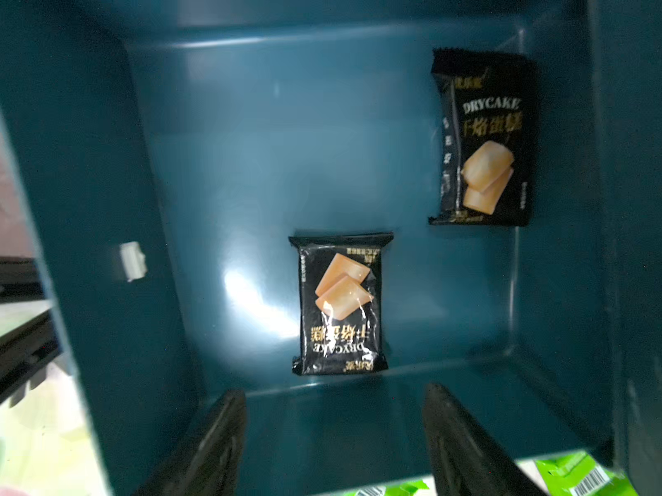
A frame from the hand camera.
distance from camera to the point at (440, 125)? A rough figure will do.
15 cm
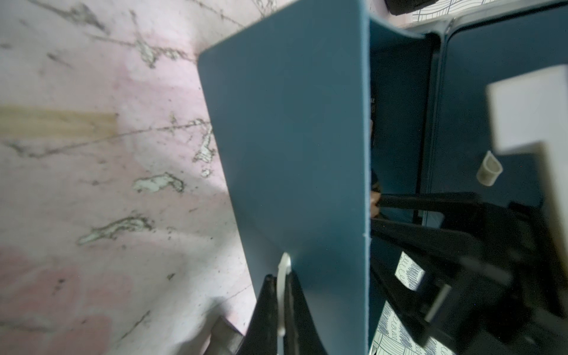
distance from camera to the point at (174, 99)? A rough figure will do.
8 cm
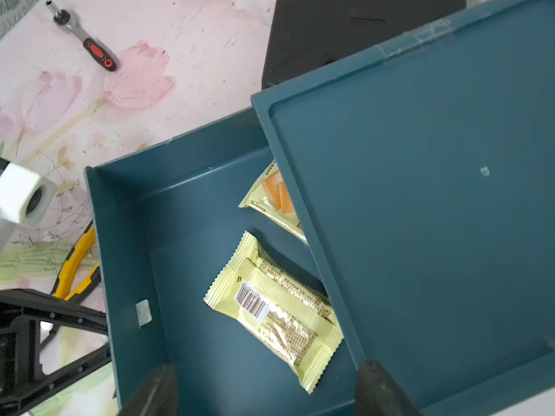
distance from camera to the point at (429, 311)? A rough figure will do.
17 cm
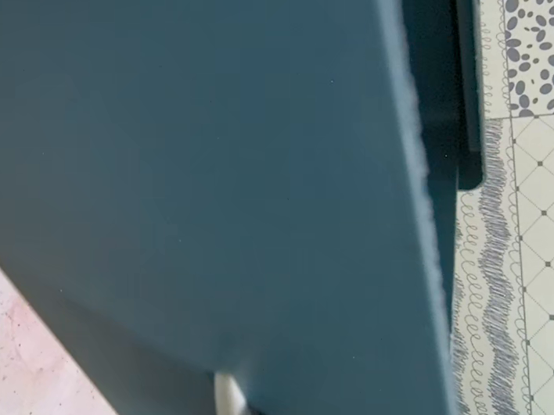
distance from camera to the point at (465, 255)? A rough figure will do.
72 cm
